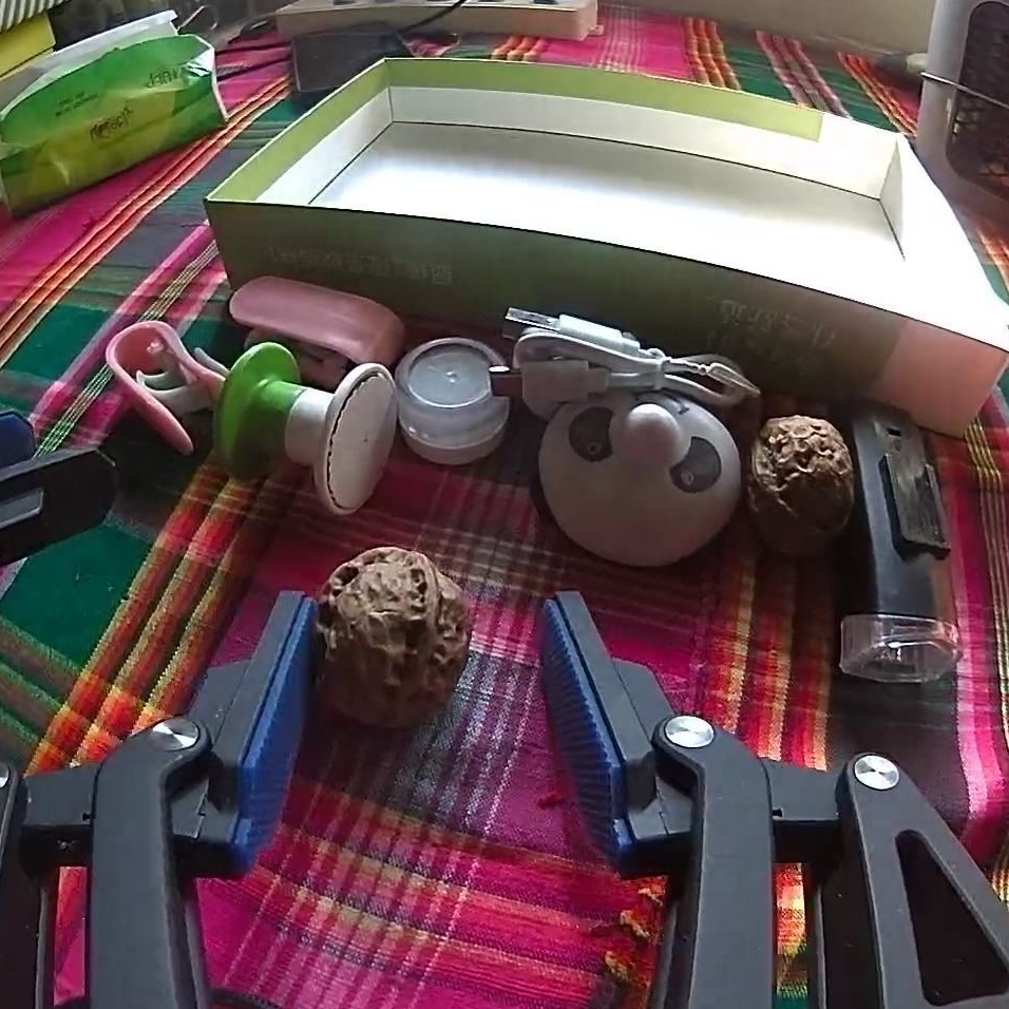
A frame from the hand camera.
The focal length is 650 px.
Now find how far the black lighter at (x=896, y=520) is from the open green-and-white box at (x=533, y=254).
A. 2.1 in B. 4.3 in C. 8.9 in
B
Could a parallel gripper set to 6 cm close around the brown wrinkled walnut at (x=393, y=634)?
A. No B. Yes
B
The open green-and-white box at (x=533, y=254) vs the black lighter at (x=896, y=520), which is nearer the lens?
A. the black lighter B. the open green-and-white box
A
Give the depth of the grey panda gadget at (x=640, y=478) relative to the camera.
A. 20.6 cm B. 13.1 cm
B
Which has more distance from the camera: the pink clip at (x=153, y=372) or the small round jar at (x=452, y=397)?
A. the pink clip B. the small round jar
A
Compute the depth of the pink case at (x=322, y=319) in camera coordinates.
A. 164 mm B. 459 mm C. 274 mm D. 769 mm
A
